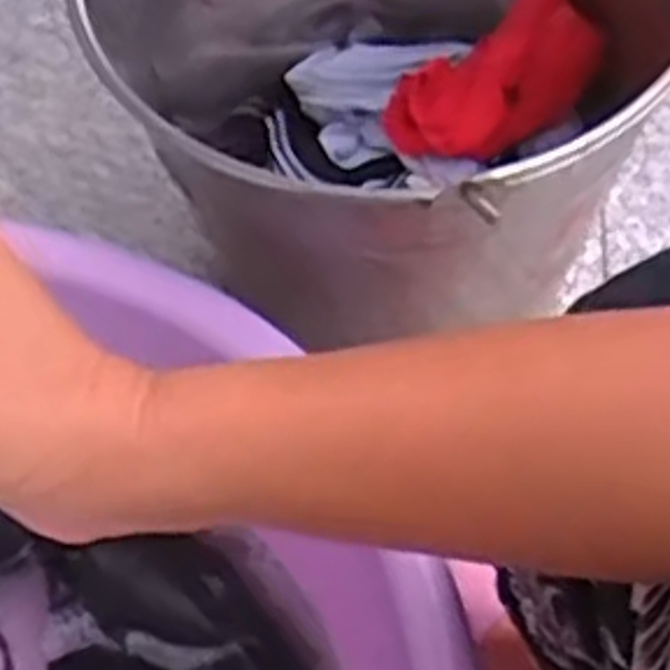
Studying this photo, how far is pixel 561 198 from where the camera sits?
671mm

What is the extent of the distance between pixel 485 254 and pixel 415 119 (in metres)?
0.171

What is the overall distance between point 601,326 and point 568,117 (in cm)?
52.4

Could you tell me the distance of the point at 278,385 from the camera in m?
0.317

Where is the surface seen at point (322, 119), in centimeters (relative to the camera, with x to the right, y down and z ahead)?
(-0.8, -14.3, 87.0)

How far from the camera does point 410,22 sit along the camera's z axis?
953 millimetres

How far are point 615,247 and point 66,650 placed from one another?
18.21 inches

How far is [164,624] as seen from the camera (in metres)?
0.710

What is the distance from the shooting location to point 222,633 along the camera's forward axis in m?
0.703

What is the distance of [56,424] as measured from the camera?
0.310 m

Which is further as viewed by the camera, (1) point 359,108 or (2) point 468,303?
(1) point 359,108

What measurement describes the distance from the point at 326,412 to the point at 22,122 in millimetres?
731

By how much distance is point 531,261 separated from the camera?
2.311 ft

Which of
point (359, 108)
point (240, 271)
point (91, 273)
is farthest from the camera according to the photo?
point (359, 108)

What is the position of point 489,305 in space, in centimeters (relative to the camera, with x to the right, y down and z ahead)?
(8.6, -1.6, 71.8)

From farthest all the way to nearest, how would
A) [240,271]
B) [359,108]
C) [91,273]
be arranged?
[359,108] → [240,271] → [91,273]

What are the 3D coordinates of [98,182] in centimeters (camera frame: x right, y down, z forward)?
(-17.2, -11.1, 95.1)

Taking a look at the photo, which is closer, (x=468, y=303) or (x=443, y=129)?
(x=468, y=303)

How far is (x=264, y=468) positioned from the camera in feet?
1.025

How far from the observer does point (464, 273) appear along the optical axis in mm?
688

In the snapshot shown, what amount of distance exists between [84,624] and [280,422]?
44.6 cm

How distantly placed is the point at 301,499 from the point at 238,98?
2.056ft
